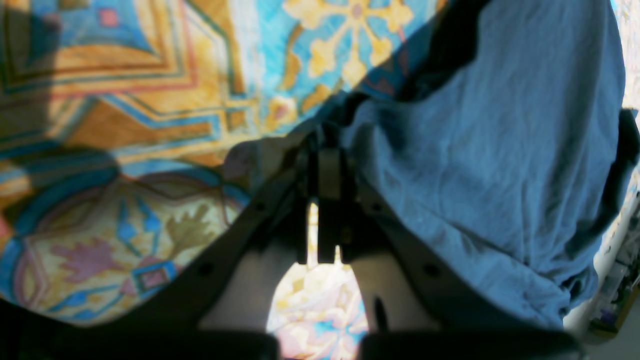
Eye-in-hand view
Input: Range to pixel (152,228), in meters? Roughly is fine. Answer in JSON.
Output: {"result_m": 0.09}
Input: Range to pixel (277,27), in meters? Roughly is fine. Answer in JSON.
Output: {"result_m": 0.09}
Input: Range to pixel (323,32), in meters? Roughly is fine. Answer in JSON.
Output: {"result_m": 0.10}
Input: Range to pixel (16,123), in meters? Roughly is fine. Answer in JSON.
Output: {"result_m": 0.07}
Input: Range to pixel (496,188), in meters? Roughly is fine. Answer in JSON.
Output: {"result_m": 0.19}
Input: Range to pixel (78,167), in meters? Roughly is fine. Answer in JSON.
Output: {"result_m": 0.08}
